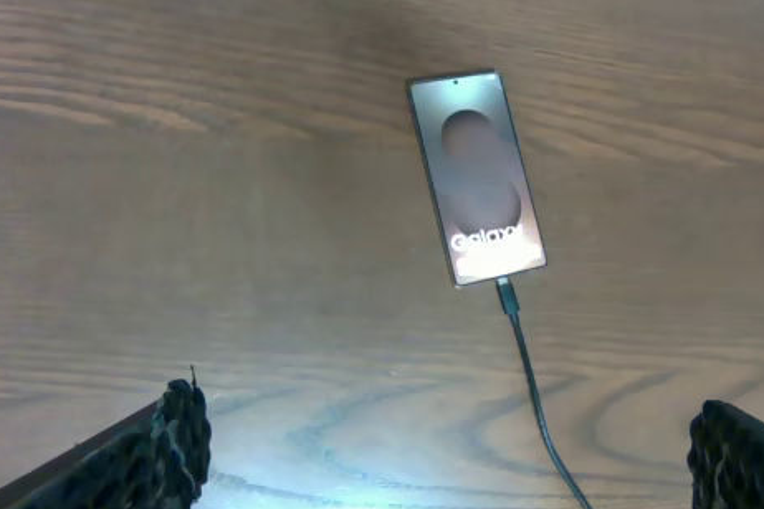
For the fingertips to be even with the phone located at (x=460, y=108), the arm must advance 0.35 metres.
